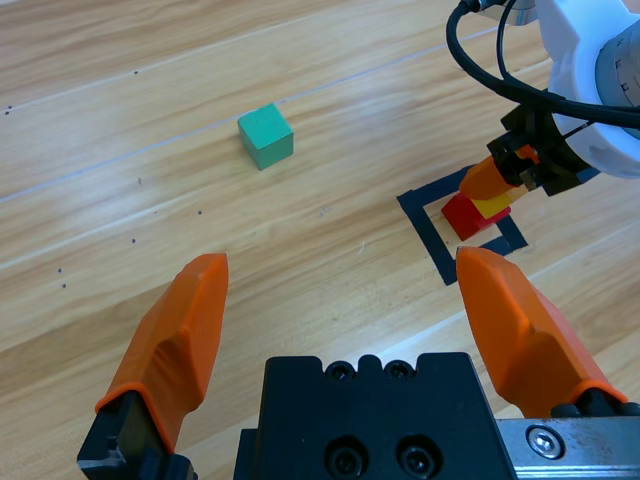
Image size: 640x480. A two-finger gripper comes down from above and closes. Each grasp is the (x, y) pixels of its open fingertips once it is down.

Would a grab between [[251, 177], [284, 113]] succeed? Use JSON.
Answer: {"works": true}

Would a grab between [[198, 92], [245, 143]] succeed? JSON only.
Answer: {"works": false, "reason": "finger_hits_object"}

